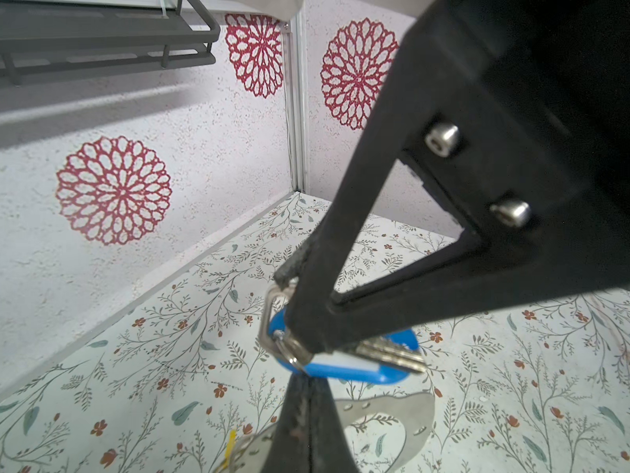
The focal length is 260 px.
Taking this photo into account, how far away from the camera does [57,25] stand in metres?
0.279

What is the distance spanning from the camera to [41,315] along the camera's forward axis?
0.387 m

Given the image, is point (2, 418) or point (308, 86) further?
point (308, 86)

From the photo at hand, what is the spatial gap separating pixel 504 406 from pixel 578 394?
0.320ft

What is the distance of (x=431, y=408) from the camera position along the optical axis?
329 millimetres

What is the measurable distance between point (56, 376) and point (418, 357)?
50.5 centimetres

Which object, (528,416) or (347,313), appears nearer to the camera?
(347,313)

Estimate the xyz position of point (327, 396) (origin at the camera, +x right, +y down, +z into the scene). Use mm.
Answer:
(3, 45, 79)

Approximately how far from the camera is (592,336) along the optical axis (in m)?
0.401

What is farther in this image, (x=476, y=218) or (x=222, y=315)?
(x=222, y=315)

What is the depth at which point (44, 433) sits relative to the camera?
1.007 feet

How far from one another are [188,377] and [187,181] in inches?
13.54

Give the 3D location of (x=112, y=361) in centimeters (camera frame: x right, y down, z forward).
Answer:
(-29.6, 17.1, 37.8)

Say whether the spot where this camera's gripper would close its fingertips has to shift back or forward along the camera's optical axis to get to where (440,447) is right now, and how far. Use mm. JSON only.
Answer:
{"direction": "forward", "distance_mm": 203}

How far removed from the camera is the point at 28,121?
1.054ft

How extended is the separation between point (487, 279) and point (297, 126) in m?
0.734

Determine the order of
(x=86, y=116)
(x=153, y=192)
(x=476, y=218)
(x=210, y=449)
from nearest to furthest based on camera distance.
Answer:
1. (x=476, y=218)
2. (x=210, y=449)
3. (x=86, y=116)
4. (x=153, y=192)

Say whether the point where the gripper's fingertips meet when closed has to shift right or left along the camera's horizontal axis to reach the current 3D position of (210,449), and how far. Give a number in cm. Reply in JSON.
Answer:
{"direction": "left", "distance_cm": 11.5}

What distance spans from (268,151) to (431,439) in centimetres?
63.7

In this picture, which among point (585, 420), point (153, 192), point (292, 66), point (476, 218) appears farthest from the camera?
point (292, 66)

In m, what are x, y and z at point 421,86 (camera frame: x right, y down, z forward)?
(0.022, -0.029, 0.055)

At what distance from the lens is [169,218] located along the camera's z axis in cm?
52.0

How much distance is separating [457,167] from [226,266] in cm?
52.3

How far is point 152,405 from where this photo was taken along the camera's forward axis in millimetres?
332

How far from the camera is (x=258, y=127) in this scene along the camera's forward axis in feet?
2.128

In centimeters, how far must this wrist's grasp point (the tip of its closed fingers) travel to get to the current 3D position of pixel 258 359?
31.7

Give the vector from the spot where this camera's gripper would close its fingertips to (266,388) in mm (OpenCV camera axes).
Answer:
(-61, 136, 253)
